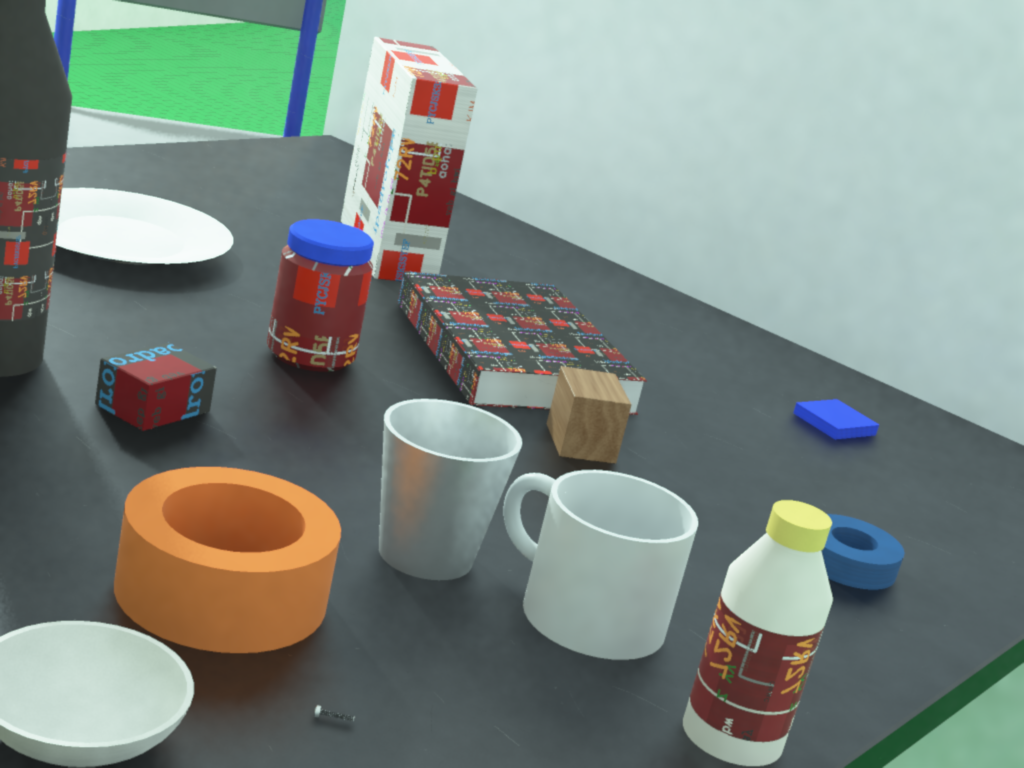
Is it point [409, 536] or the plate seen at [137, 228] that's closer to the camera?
point [409, 536]
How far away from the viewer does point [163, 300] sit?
1.23 m
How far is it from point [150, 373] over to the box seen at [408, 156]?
0.41 m
